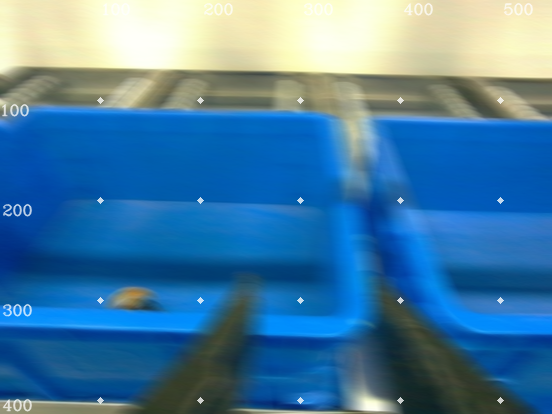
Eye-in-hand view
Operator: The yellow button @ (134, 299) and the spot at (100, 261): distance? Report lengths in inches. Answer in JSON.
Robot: {"result_in": 4.5}
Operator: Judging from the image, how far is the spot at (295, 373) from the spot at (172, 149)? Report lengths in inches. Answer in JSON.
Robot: {"result_in": 14.0}
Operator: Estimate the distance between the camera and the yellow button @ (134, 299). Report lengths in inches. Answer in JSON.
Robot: {"result_in": 16.0}
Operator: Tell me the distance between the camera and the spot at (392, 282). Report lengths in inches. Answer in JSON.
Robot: {"result_in": 13.5}
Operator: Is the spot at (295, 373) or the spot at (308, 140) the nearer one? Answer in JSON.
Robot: {"result": "spot at (295, 373)"}
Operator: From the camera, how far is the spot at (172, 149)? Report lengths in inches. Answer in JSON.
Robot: {"result_in": 19.6}
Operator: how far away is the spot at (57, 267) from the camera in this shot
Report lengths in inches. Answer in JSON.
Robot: {"result_in": 18.6}
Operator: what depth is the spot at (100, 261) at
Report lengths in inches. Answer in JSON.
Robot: {"result_in": 18.9}
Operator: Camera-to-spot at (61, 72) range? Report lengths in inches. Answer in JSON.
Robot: {"result_in": 42.1}
